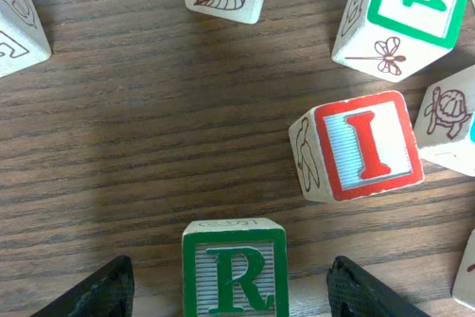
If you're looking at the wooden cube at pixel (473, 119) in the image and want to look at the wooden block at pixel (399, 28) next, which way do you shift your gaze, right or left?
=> left
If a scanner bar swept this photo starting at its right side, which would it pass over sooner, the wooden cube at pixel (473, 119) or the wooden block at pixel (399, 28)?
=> the wooden cube
